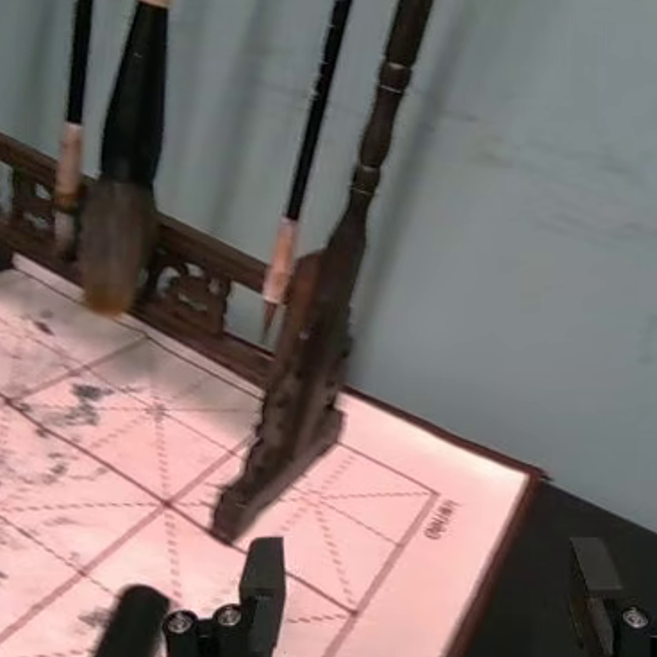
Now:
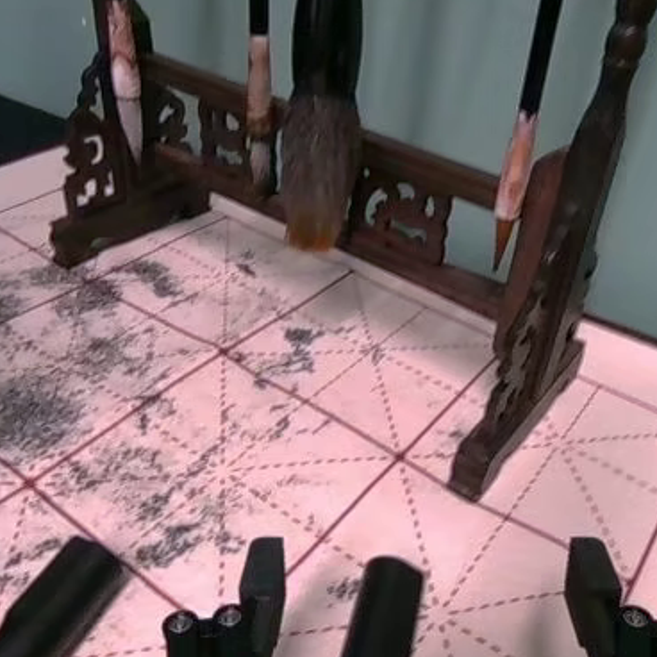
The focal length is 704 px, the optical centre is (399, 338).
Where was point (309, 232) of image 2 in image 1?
[103, 298]
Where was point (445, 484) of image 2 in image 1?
[205, 529]
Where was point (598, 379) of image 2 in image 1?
[355, 446]
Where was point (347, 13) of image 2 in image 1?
[150, 120]
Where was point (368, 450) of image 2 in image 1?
[138, 497]
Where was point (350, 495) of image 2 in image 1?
[115, 535]
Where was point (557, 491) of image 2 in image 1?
[304, 537]
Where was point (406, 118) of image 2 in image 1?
[212, 203]
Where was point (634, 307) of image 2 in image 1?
[394, 387]
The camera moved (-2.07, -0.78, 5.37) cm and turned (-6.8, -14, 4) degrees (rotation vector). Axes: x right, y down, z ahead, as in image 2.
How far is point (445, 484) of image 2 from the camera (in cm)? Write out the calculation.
Same point in image 1: (205, 529)
Lens distortion: small
Corrected for the turn = (205, 529) rotated by (6.8, 14, -4) degrees = (394, 443)
Disparity in x = 394 - 445 = -51 px
Pixels from centre = 394 - 399 = -5 px
Depth = (focal length * move right - pixels from centre * move ahead) / disparity = (704 * (-2.07) - (-5) * 5.37) / (-51) = (-1457.28 - (-26.85)) / (-51) = -1430.43 / (-51) = 28.0 cm
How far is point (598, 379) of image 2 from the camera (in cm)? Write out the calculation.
Same point in image 1: (355, 446)
Lens distortion: small
Corrected for the turn = (355, 446) rotated by (6.8, 14, -4) degrees = (533, 359)
Disparity in x = 533 - 598 = -65 px
Pixels from centre = 533 - 399 = 134 px
Depth = (focal length * move right - pixels from centre * move ahead) / disparity = (704 * (-2.07) - 134 * 5.37) / (-65) = (-1457.28 - 719.58) / (-65) = -2176.86 / (-65) = 33.5 cm
